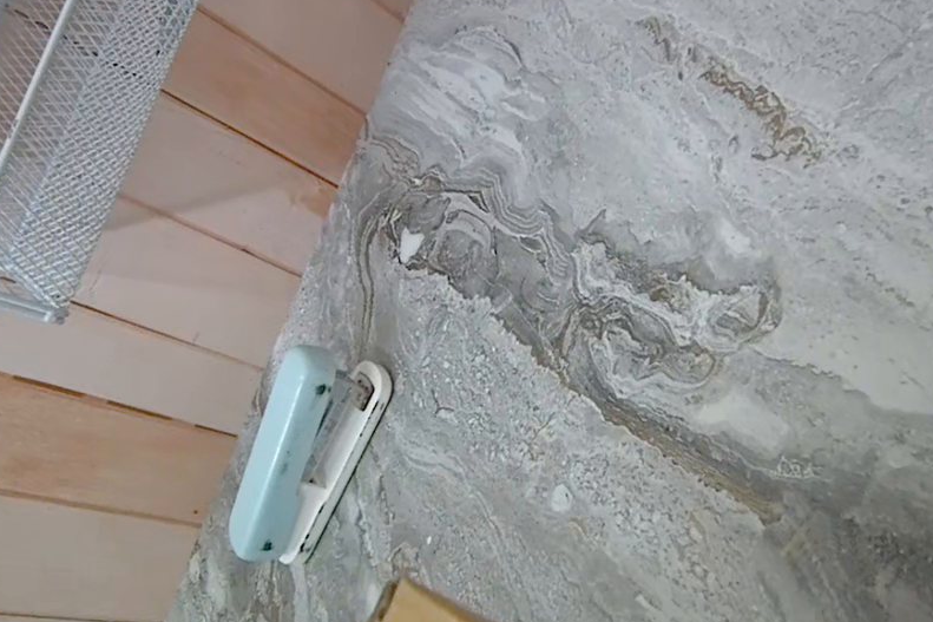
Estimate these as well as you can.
**Question:** Ignore everything else; how wide is the pale blue stapler at pixel column 309, row 457?
[A] 3 centimeters
[B] 10 centimeters
[C] 1 centimeter
[D] 5 centimeters
**Answer:** D

**Question:** What's the depth to the pale blue stapler at pixel column 309, row 457?
[A] 19 centimeters
[B] 40 centimeters
**Answer:** B

**Question:** What would a ruler say the pale blue stapler at pixel column 309, row 457 is, lengthwise?
[A] 10 centimeters
[B] 17 centimeters
**Answer:** A

